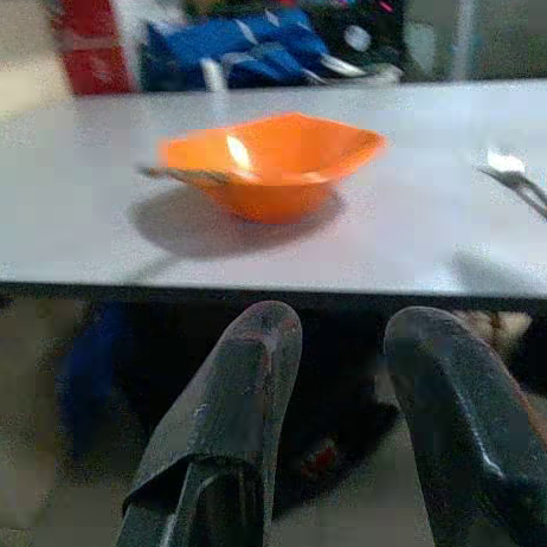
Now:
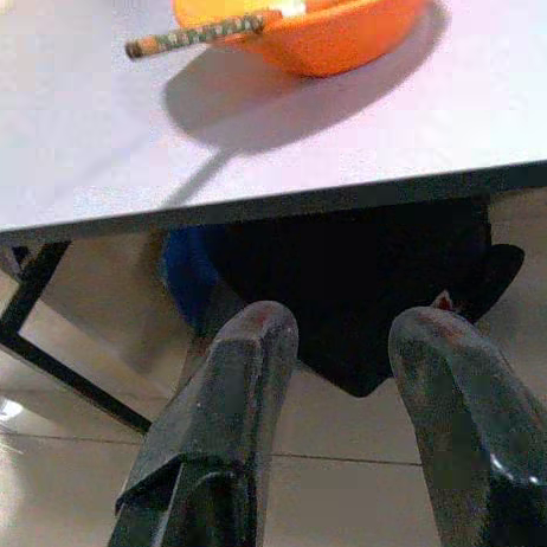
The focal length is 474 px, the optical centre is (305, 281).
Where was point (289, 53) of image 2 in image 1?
[240, 201]
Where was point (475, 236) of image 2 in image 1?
[361, 391]
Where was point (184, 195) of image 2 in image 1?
[139, 278]
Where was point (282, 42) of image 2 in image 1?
[238, 194]
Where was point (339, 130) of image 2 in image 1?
[265, 257]
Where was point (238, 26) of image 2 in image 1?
[213, 176]
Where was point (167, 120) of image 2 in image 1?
[132, 227]
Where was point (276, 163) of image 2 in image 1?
[215, 270]
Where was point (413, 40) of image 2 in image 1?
[325, 214]
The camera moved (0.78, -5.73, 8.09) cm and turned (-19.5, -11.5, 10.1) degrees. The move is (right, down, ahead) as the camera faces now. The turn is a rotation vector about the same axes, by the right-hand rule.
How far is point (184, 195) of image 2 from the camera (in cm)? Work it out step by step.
In image 1: (139, 278)
Lens distortion: small
Corrected for the turn = (139, 278) rotated by (19.5, 11.5, -10.1) degrees = (222, 136)
Parallax in y = 136 - 195 = -59 px
Pixels from centre = 136 - 281 = -145 px
Depth = (focal length · move down - pixels from centre · move ahead) / parallax = (474 · (-5.73) - (-145) · 8.09) / (-59) = (-2716.02 - (-1173.05)) / (-59) = -1542.97 / (-59) = 26.2 cm
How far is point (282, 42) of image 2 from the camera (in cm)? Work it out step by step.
In image 1: (238, 194)
Lens distortion: small
Corrected for the turn = (238, 194) rotated by (19.5, 11.5, -10.1) degrees = (300, 18)
Parallax in y = 18 - 42 = -24 px
Pixels from centre = 18 - 281 = -263 px
Depth = (focal length · move down - pixels from centre · move ahead) / parallax = (474 · (-5.73) - (-263) · 8.09) / (-24) = (-2716.02 - (-2127.67)) / (-24) = -588.35 / (-24) = 24.5 cm
